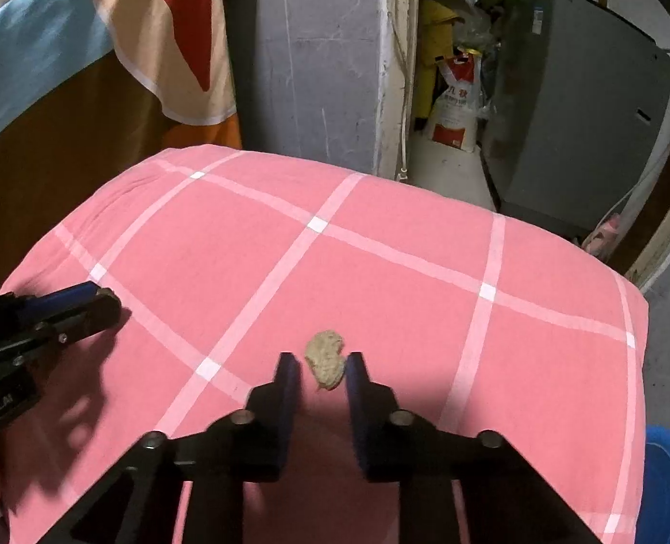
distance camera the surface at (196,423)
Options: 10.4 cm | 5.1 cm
10.4 cm
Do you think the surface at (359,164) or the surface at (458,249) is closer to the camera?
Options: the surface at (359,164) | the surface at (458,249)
the surface at (458,249)
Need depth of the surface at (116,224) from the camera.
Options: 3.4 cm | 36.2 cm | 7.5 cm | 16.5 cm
16.5 cm
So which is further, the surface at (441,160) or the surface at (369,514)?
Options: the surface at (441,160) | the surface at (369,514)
the surface at (441,160)
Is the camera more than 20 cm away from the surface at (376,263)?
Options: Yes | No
No
